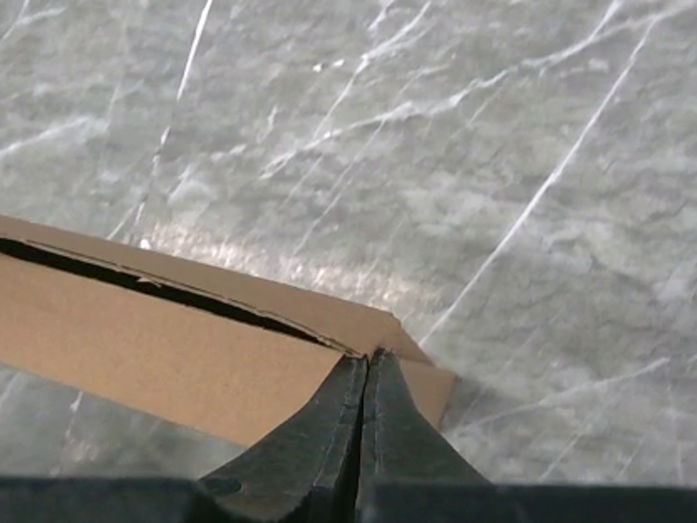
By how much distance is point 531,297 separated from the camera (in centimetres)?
28.0

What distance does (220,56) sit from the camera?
13.48 inches

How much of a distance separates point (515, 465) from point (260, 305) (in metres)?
0.16

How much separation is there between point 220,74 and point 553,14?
165mm

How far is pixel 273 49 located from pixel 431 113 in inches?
3.48

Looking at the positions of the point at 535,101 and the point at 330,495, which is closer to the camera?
the point at 330,495

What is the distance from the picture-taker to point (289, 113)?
0.33m

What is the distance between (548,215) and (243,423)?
0.18m

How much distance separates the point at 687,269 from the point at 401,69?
15.8 centimetres

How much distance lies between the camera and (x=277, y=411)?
160 mm

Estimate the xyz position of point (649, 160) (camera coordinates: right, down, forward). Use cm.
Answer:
(13.1, -4.4, 27.9)

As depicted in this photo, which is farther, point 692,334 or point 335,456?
point 692,334

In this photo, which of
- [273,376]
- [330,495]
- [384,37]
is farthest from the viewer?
[384,37]

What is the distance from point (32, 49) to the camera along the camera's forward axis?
37.3cm

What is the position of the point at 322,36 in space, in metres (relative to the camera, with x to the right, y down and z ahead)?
(-0.012, -0.111, 0.330)

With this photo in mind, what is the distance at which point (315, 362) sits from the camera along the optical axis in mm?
158

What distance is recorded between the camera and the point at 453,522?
0.03 m

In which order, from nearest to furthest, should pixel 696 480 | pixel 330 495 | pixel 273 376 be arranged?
pixel 330 495, pixel 273 376, pixel 696 480

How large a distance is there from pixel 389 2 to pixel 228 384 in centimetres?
23.0

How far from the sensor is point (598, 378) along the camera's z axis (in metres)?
0.27

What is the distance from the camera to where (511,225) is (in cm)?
28.8

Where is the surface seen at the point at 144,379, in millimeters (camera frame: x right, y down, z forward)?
(-52, 30, 172)
